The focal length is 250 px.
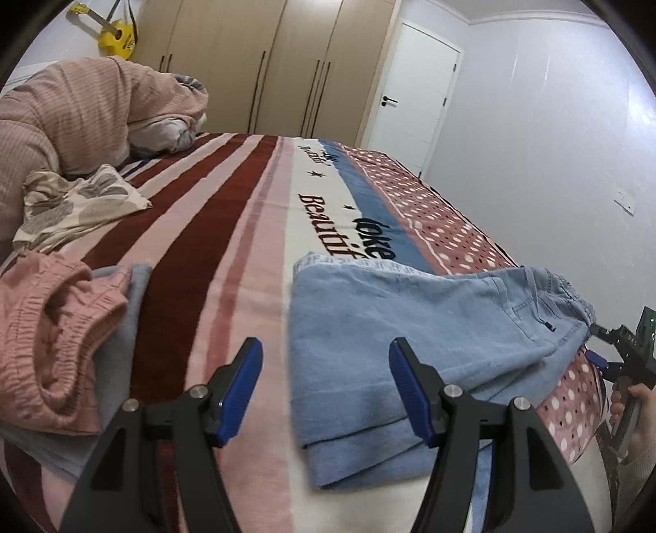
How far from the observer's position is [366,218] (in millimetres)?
468

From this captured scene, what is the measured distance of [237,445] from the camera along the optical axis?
131 millimetres

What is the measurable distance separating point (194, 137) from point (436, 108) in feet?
8.661

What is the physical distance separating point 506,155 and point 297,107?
1.748 m

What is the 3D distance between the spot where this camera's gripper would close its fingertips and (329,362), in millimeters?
41

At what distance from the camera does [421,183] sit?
879 mm

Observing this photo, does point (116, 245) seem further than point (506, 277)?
No

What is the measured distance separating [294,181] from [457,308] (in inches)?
18.25

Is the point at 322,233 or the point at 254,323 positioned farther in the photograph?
the point at 322,233

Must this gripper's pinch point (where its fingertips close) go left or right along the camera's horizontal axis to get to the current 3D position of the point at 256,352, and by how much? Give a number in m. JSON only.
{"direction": "left", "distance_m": 0.032}

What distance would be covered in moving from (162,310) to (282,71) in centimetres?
198.1

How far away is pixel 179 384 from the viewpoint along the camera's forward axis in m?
0.151

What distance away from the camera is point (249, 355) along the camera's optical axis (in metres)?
0.103

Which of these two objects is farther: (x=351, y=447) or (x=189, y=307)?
(x=189, y=307)

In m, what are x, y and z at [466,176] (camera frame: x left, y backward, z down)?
(-1.353, -2.023, -0.966)

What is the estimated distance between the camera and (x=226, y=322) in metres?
0.208

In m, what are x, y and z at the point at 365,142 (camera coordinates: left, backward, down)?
(-0.423, -2.401, -1.434)

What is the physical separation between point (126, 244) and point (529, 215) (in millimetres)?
2114

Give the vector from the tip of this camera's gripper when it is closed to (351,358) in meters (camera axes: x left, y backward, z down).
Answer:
(-0.018, -0.038, 0.023)

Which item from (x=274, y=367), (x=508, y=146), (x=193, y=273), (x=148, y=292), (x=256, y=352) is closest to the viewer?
(x=256, y=352)

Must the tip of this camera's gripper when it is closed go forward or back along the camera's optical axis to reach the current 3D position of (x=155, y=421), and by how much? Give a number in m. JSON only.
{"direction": "back", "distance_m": 0.072}

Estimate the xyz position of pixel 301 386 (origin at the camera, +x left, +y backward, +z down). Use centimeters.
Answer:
(1.6, -15.0, 7.0)

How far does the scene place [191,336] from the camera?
18.6 cm

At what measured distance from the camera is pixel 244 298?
9.32 inches

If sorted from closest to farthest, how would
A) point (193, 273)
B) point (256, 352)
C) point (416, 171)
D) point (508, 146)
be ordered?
point (256, 352)
point (193, 273)
point (508, 146)
point (416, 171)

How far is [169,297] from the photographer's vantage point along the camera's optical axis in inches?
8.29

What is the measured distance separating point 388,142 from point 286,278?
2.708 m
